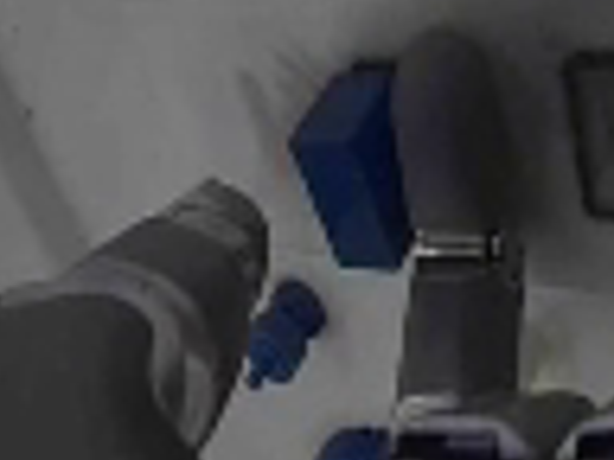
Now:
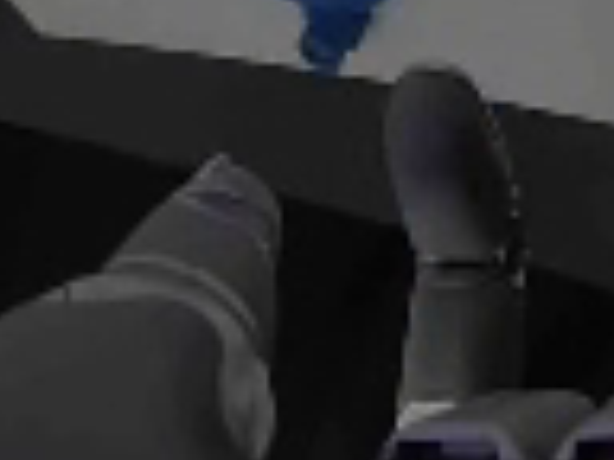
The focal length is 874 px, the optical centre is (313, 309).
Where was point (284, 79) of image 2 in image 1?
out of view
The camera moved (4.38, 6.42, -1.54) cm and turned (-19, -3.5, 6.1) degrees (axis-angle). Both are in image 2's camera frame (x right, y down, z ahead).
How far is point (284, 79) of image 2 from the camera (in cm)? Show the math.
In image 1: out of view, so can't triangulate
Depth by eye ≈ 37.2 cm
